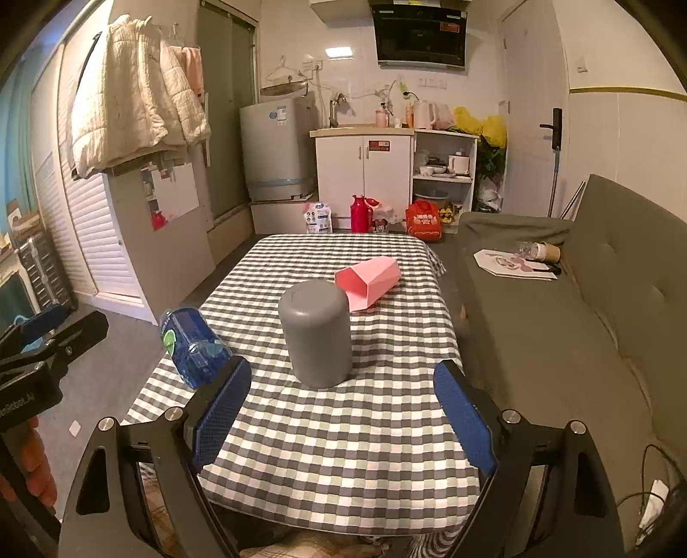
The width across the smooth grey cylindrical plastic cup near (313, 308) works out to 6 cm.
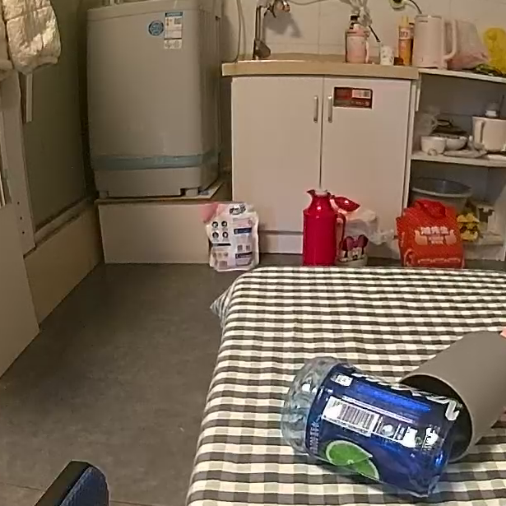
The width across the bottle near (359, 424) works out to 6 cm.
